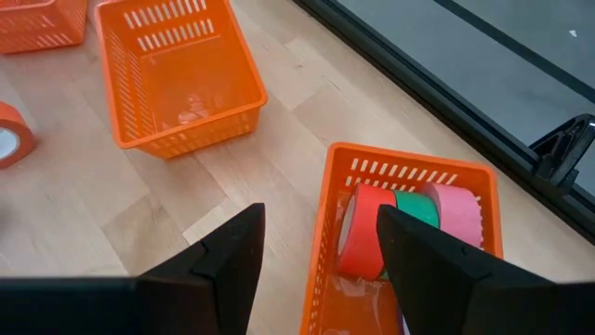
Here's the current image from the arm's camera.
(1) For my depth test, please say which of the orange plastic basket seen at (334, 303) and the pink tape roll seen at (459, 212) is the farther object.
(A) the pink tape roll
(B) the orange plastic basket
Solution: B
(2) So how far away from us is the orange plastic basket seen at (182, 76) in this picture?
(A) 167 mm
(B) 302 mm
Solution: B
